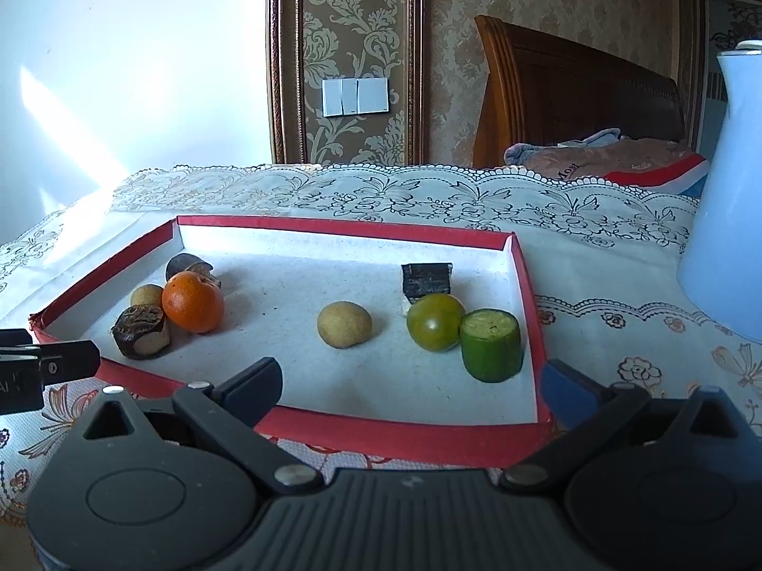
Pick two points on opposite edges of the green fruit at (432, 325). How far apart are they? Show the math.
Physical size ≈ 3.3 cm
Endpoints: (426, 350), (441, 293)
Size in pixels = √((441 - 426)² + (350 - 293)²) = 59 px
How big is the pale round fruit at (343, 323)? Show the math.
Physical size ≈ 3.1 cm
Endpoints: (318, 331), (370, 316)
Size in pixels = √((370 - 318)² + (331 - 316)²) = 54 px
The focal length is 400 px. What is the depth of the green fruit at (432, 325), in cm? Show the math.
Depth = focal length · physical size / size in pixels = 400 · 3.3 / 59 = 22.4 cm
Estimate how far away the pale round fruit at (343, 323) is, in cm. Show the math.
Depth = focal length · physical size / size in pixels = 400 · 3.1 / 54 = 23.0 cm
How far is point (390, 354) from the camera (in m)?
0.22
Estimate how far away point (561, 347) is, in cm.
22.7
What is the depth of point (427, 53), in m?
0.97
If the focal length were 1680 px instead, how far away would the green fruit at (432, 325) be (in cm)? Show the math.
Depth = focal length · physical size / size in pixels = 1680 · 3.3 / 59 = 94.0 cm
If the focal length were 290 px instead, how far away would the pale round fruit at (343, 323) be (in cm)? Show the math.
Depth = focal length · physical size / size in pixels = 290 · 3.1 / 54 = 16.6 cm
